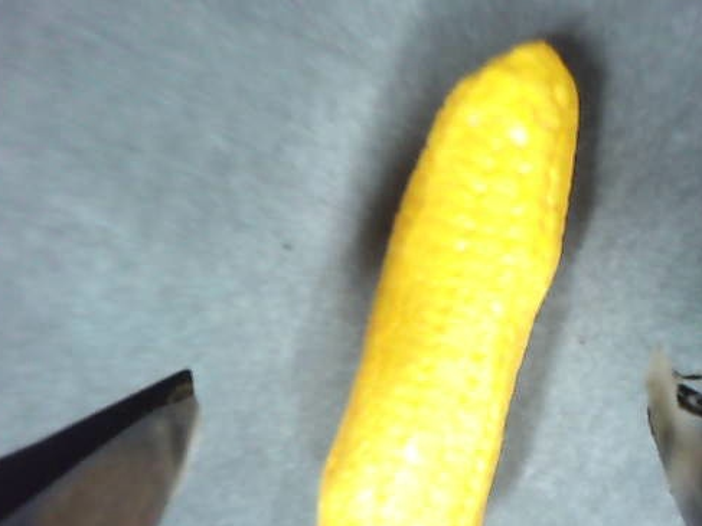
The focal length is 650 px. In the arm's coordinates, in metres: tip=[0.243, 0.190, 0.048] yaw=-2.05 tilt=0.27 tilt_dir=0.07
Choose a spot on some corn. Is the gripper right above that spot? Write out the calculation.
Corn: at (454, 337)
Spot straight below the gripper: (432, 379)
Offset right in the picture ≈ 0.005 m
Offset up in the picture ≈ 0.009 m
Picture right, in the arm's axes = (cos(yaw), sin(yaw)) = (cos(-2.05), sin(-2.05)) = (-0.461, -0.887)
Picture up, in the arm's axes = (-sin(yaw), cos(yaw)) = (0.887, -0.461)
Move = offset right · picture right + offset up · picture up = 0.005 · (-0.461, -0.887) + 0.009 · (0.887, -0.461) = (0.006, -0.009) m
Goal = tip + move = (0.243, 0.190) + (0.006, -0.009) = (0.249, 0.181) m
Length of the move = √(0.006² + (-0.009)²) = 0.011 m
Lined up (within 0.02 m)? 0.011 < 0.02, so yes
